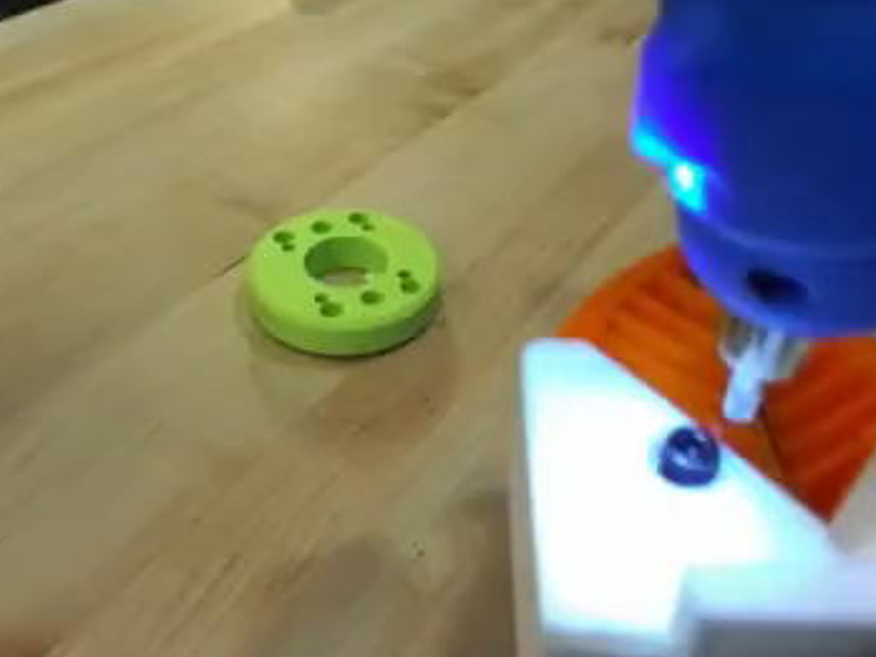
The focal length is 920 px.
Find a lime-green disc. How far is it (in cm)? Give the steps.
Pixel: (343, 278)
Opposite edges: (247, 281), (439, 281)
Size in pixels = 439 − 247 = 192 px
Real size ≈ 8.5 cm
Depth = focal length × real size / size in pixels = 920 × 8.5 / 192 = 40.7 cm
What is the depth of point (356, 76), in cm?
61.1
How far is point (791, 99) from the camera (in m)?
0.102
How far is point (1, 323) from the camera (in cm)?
40.1
